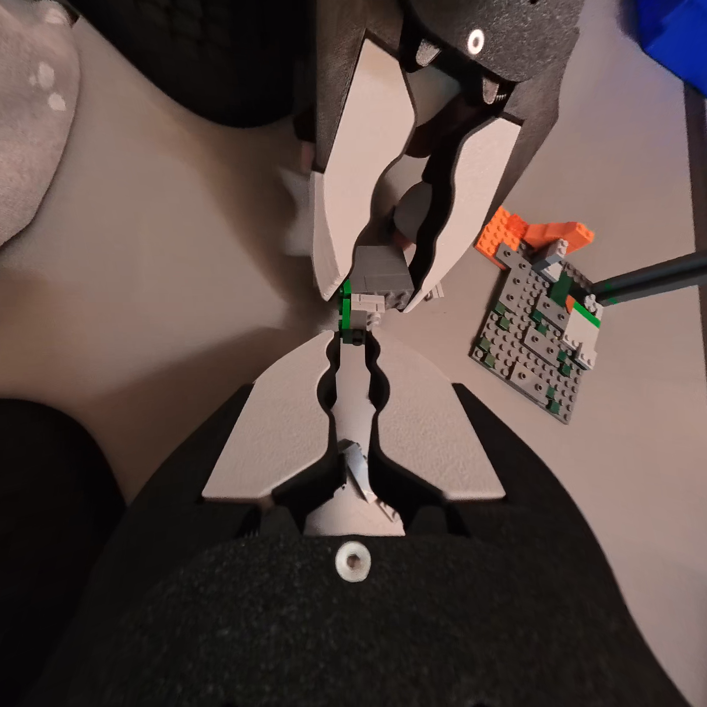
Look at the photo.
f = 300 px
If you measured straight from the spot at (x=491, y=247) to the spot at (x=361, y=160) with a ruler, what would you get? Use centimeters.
15.4 centimeters
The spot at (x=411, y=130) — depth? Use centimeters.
11.2 centimeters
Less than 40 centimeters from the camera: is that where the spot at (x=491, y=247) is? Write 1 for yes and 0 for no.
1
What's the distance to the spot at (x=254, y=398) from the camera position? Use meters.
0.089 meters
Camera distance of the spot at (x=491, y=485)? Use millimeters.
65 millimeters
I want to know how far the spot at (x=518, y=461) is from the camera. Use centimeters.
7.1 centimeters
